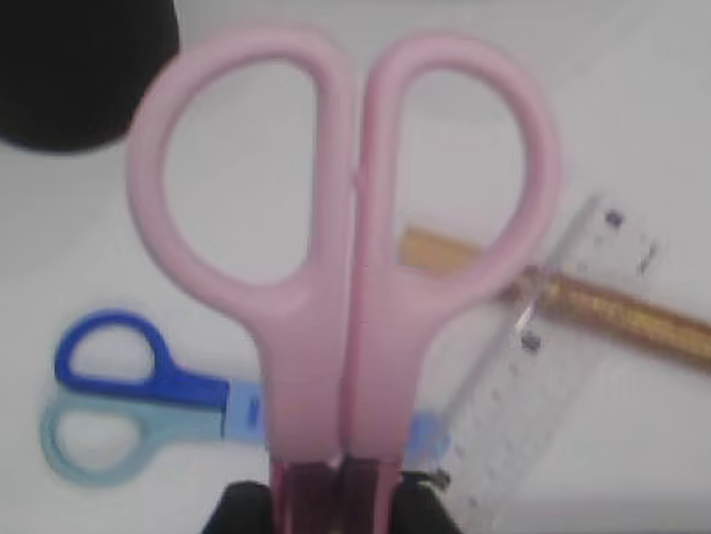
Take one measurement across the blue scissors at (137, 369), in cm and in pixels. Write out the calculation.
Real span ≈ 4.5 cm
Endpoints: (121, 310), (160, 448)
Span in the image = √((160 − 121)² + (448 − 310)²) = 143 px
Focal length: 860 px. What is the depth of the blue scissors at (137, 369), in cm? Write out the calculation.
Distance = focal length × real span ÷ span in the image = 860 × 4.5 ÷ 143 = 27.1 cm
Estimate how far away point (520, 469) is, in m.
0.259
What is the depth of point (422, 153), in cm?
28.9
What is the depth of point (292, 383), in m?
0.109
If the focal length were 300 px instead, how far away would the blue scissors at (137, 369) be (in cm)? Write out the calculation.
Distance = focal length × real span ÷ span in the image = 300 × 4.5 ÷ 143 = 9.4 cm
